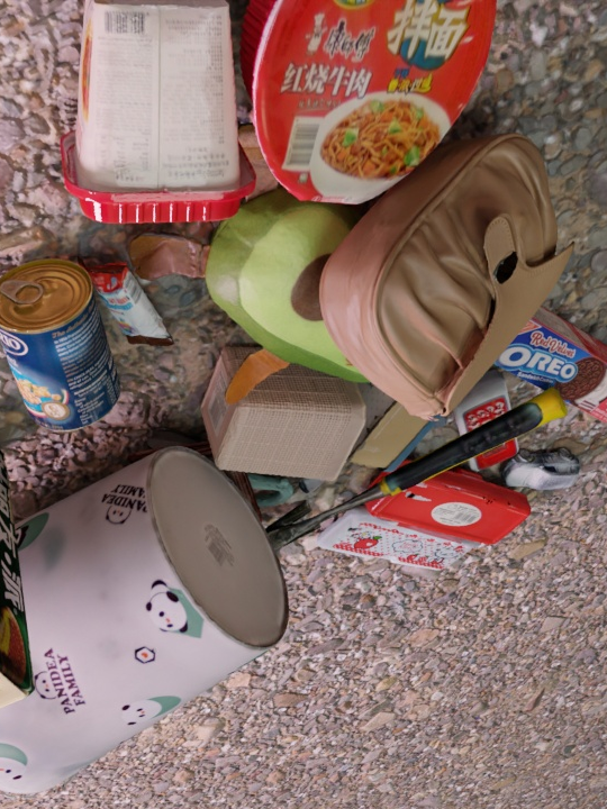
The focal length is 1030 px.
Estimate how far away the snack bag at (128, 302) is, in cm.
78.1
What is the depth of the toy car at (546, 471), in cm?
111.5
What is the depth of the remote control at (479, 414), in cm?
103.2
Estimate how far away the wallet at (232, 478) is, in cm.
94.8
